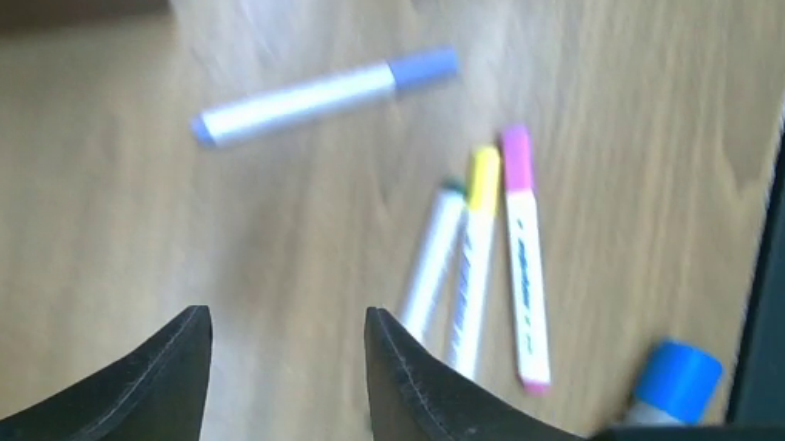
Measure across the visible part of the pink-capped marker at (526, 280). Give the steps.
True span: about 12.8 cm
Edge pixels: (514, 127), (536, 394)
Span in pixels = sqrt((536 - 514)^2 + (394 - 127)^2) = 268 px
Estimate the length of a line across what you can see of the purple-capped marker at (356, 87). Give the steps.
True span: about 12.3 cm
Edge pixels: (195, 133), (456, 59)
Span in pixels = sqrt((456 - 195)^2 + (133 - 59)^2) = 271 px
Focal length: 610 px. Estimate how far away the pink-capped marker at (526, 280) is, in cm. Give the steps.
Distance = focal length * true span / span in pixels = 610 * 12.8 / 268 = 29.1 cm
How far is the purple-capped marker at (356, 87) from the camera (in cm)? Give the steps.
Distance = focal length * true span / span in pixels = 610 * 12.3 / 271 = 27.7 cm
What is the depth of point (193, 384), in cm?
12.3
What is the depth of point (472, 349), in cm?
28.2
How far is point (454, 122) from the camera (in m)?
0.284
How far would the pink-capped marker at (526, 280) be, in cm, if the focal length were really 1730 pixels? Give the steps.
Distance = focal length * true span / span in pixels = 1730 * 12.8 / 268 = 82.6 cm
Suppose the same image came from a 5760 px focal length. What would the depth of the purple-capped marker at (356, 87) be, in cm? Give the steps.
Distance = focal length * true span / span in pixels = 5760 * 12.3 / 271 = 261.4 cm
